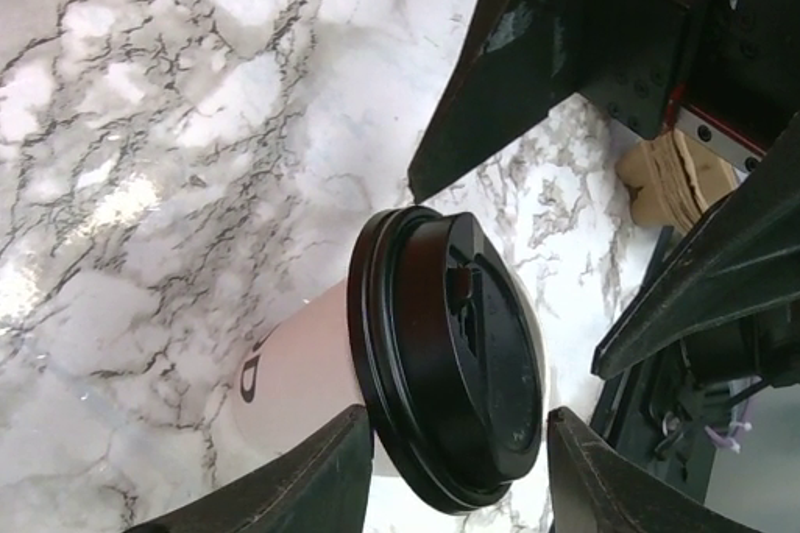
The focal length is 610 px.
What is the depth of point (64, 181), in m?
0.23
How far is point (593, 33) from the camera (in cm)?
20.6
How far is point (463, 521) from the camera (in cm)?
33.2
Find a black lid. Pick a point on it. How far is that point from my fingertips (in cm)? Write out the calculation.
Where the fingertips would meet: at (458, 421), depth ≈ 14.9 cm
Black lid: at (440, 329), depth ≈ 15.2 cm
Ahead = object depth - fingertip depth = 15.2 - 14.9 = 0.3 cm
Right of the fingertips ≈ -0.5 cm
Down from the fingertips ≈ -2.2 cm
Total distance = √(ahead² + right² + down²) = √(0.3² + (-0.5)² + (-2.2)²) = 2.3 cm
